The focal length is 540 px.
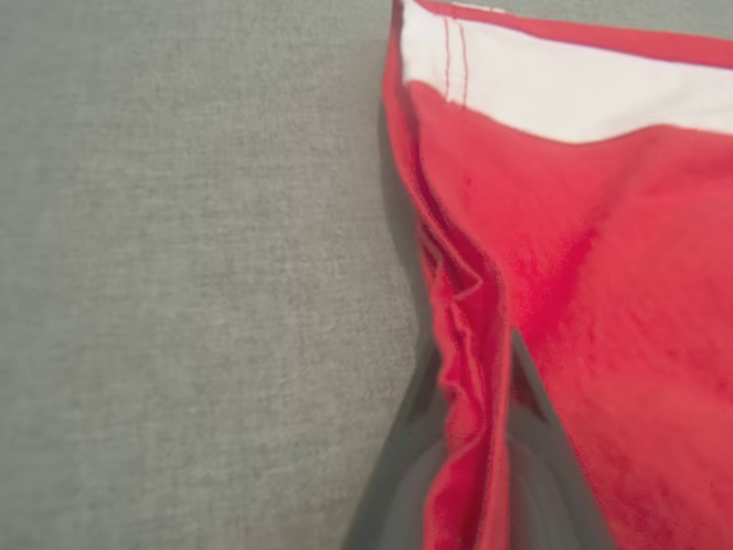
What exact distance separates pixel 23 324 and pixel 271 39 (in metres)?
0.106

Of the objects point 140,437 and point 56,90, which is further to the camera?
point 56,90

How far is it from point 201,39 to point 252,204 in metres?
0.070

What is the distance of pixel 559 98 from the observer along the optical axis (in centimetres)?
15.3

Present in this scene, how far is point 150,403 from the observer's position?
107 mm

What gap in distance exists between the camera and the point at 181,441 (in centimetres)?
10.3

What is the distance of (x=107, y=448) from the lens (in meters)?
0.102

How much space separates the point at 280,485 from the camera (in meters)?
0.099

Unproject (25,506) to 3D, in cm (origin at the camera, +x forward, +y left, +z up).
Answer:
(9.7, 5.3, -3.6)

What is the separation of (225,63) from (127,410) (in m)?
0.103

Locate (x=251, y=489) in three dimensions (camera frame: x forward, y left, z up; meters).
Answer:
(0.098, 0.019, -0.036)

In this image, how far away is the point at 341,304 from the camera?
0.119 metres

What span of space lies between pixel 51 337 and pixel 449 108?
0.351ft

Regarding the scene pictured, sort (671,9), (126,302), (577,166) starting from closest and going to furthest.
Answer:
(126,302) < (577,166) < (671,9)

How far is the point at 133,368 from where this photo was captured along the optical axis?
110 mm

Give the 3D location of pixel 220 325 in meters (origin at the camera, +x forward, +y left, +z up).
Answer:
(0.116, 0.028, -0.010)

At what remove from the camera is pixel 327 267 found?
0.124 meters

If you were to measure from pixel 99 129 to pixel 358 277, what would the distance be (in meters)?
0.075

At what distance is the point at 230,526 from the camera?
0.095 m

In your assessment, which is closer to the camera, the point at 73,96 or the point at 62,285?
the point at 62,285

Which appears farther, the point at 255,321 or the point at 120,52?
the point at 120,52

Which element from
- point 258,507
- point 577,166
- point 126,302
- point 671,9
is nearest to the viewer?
point 258,507
